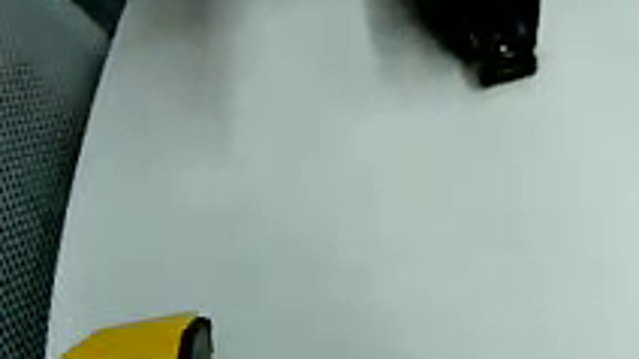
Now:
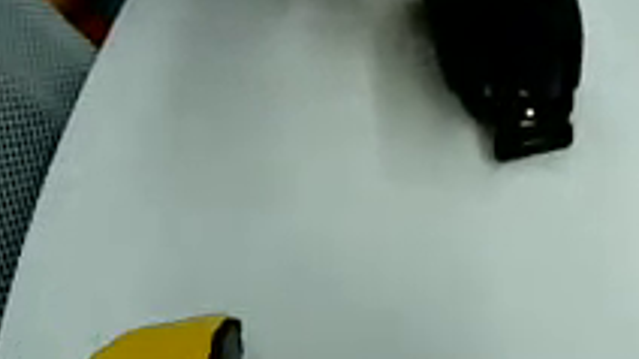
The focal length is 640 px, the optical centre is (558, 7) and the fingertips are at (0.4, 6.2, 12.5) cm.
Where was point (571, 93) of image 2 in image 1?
[534, 33]
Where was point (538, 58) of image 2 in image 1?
[506, 7]
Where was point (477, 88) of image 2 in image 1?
[461, 36]
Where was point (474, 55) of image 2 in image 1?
[457, 10]
